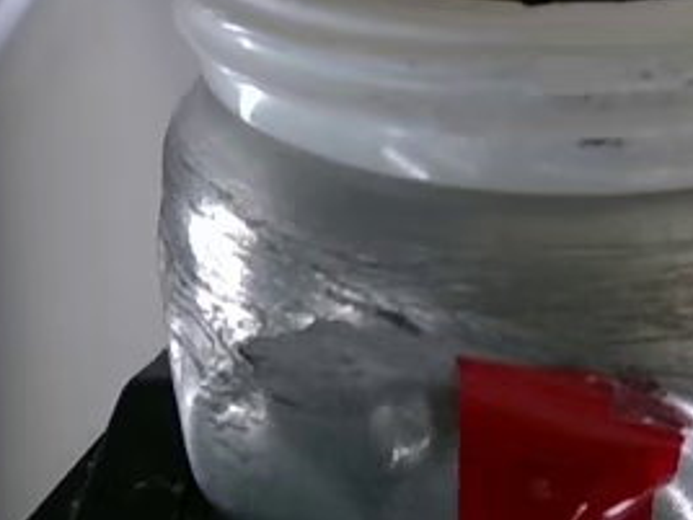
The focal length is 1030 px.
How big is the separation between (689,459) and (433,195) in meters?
0.020

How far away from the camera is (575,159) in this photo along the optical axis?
5.0cm

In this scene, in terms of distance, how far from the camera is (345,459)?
0.058 meters

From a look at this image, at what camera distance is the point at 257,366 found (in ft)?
0.194

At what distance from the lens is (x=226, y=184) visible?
0.060 metres

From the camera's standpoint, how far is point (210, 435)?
0.209 feet

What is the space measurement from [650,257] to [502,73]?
0.040ft

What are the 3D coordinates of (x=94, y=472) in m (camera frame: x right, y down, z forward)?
(-0.017, 0.015, 0.071)

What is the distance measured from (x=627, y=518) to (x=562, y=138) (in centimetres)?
2.1

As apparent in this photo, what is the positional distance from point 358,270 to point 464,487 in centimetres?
1.4

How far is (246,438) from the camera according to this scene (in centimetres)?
6.1

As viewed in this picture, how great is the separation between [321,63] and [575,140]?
14mm

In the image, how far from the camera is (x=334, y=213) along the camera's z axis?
55 millimetres

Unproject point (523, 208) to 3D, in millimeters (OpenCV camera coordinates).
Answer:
(9, -3, 52)

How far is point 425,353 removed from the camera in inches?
2.14

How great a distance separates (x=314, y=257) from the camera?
0.184ft

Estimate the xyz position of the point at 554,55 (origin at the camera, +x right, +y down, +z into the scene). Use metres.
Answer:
(0.010, -0.010, 0.049)
